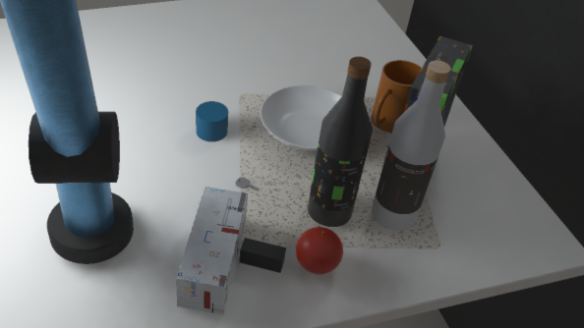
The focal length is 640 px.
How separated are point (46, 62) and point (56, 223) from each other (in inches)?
14.11

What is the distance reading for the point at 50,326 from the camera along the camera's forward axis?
0.88m

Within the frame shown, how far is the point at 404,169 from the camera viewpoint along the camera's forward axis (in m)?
0.99

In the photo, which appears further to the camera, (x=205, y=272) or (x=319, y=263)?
(x=319, y=263)

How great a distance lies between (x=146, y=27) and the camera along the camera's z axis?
4.774 ft

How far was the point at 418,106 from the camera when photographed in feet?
3.09

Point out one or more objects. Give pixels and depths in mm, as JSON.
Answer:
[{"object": "block", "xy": [262, 254], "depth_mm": 976}, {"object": "box", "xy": [211, 251], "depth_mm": 923}, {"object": "mug", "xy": [393, 92], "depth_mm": 1202}, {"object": "bowl", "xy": [297, 114], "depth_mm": 1271}]

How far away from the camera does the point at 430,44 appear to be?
1.78 m

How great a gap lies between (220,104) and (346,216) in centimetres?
32.6

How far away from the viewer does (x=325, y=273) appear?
98.5cm

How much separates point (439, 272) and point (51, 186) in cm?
65.7

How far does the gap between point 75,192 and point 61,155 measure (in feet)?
0.26

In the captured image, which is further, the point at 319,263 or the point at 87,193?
the point at 319,263

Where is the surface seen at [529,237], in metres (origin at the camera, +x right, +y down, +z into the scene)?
(0.392, 0.122, 1.102)

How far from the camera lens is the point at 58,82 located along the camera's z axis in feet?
2.38

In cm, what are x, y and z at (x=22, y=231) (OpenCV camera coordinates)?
(-43.1, 10.8, 99.9)

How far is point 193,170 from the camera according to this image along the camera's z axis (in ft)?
3.73
